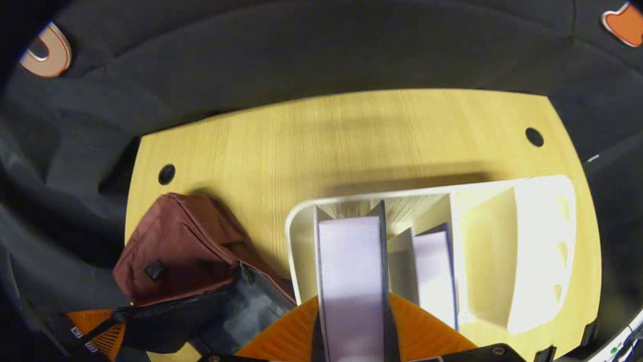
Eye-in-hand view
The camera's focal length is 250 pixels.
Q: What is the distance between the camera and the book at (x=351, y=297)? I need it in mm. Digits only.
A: 105
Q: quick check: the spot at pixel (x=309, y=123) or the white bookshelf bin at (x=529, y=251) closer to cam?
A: white bookshelf bin at (x=529, y=251)
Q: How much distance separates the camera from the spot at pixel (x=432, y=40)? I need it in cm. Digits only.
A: 25.6
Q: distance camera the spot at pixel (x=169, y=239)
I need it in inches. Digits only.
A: 13.2
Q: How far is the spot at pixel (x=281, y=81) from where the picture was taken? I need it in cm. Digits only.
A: 36.6
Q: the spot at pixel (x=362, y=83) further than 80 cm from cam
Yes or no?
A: no
